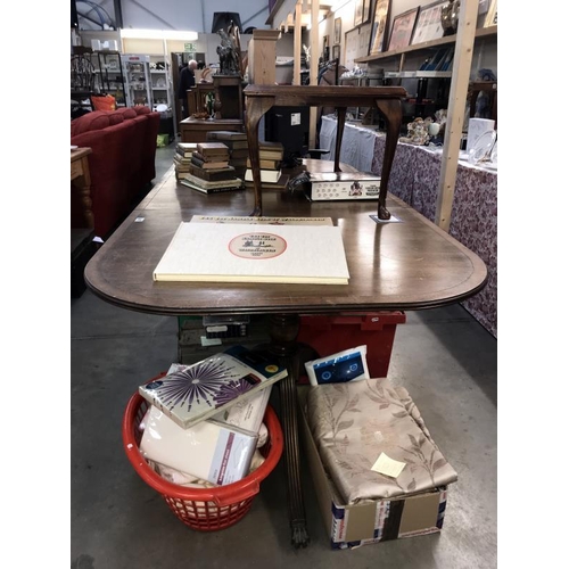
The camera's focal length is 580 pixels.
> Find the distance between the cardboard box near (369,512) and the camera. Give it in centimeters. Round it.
~149cm
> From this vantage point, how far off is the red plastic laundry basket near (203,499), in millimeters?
~1423mm
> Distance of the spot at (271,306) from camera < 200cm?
yes
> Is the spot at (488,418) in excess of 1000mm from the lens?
yes
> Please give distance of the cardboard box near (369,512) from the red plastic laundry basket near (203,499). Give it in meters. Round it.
~0.42m
